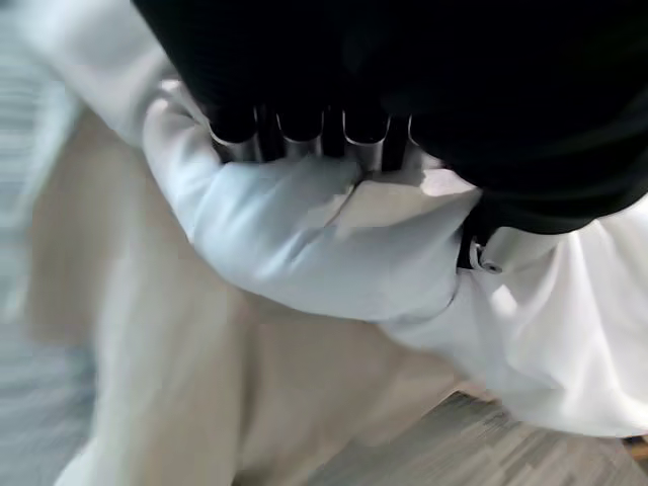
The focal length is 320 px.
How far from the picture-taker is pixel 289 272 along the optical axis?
4.00 inches

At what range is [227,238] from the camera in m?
0.104

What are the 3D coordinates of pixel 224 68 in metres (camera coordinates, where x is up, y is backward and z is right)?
(0.043, -0.070, -0.024)

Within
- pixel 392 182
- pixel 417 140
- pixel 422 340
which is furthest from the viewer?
pixel 422 340

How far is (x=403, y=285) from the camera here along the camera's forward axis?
0.105 meters

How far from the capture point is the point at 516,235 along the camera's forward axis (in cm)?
9.6

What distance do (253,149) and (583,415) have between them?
0.177m

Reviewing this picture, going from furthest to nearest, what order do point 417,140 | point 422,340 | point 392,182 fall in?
1. point 422,340
2. point 392,182
3. point 417,140

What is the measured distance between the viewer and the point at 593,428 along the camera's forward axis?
0.469 feet

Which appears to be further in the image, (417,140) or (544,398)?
(544,398)

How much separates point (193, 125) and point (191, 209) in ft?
0.105

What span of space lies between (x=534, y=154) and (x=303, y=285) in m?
0.071

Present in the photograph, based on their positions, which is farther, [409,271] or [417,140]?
[409,271]

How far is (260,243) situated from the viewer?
102 millimetres

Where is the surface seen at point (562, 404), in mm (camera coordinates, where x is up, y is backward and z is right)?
(-63, -140, 102)

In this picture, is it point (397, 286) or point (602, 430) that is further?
point (602, 430)

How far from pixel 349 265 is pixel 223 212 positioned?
1.78 inches

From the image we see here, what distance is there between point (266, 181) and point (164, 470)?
172 mm

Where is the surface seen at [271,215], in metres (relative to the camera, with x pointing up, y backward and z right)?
(0.015, -0.100, -0.019)

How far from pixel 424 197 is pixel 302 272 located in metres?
0.045

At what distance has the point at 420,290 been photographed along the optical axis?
0.360 feet

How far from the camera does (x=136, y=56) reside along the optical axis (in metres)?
0.130

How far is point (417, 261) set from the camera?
102mm
